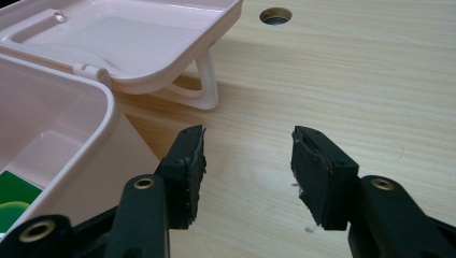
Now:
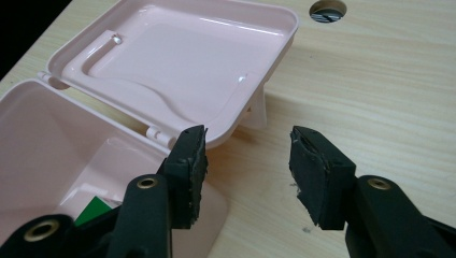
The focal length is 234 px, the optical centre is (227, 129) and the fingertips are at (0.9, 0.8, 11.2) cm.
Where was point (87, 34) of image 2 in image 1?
[24, 8]
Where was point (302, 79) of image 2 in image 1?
[254, 68]
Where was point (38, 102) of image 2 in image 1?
out of view
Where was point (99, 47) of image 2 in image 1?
[37, 21]
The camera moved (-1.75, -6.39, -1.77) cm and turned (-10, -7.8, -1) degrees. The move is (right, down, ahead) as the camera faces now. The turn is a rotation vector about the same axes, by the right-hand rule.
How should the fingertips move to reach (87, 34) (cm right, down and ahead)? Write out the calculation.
In image 1: (24, 8)
Lens distortion: small
Without the rotation = (24, 8) rotated by (10, 7.8, 1) degrees = (59, -36)
Disparity in y = -36 - 34 = -70 px
Pixels from centre = -36 - 129 = -165 px
Depth = (focal length * move down - pixels from centre * move ahead) / disparity = (234 * (-6.39) - (-165) * (-1.77)) / (-70) = (-1495.26 - 292.05) / (-70) = -1787.31 / (-70) = 25.5 cm
Right of the camera = (x - centre x) * depth / focal length = (87 - 227) * 25.5 / 234 = -15.3 cm
Down from the camera = (y - centre y) * depth / focal length = (34 - 129) * 25.5 / 234 = -10.4 cm
From the fingertips = (right, down, depth) - fingertips = (-15.3, -10.4, 25.5) - (0.9, 0.8, 11.2) = (-16.2, -11.2, 14.3) cm
Would closing now pinch that exact spot? no
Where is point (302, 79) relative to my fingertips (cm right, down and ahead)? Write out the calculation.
In image 1: (254, 68)
Lens distortion: small
Without the rotation = (254, 68) rotated by (10, 7.8, 1) degrees = (292, 20)
Disparity in y = 20 - 79 = -59 px
Pixels from centre = 20 - 129 = -109 px
Depth = (focal length * move down - pixels from centre * move ahead) / disparity = (234 * (-6.39) - (-109) * (-1.77)) / (-59) = (-1495.26 - 192.93) / (-59) = -1688.19 / (-59) = 28.6 cm
Right of the camera ~ 9.3 cm
Down from the camera ~ -6.2 cm
From the fingertips = (right, down, depth) - fingertips = (9.3, -6.2, 28.6) - (0.9, 0.8, 11.2) = (8.4, -7.0, 17.4) cm
Would closing now pinch that exact spot? no
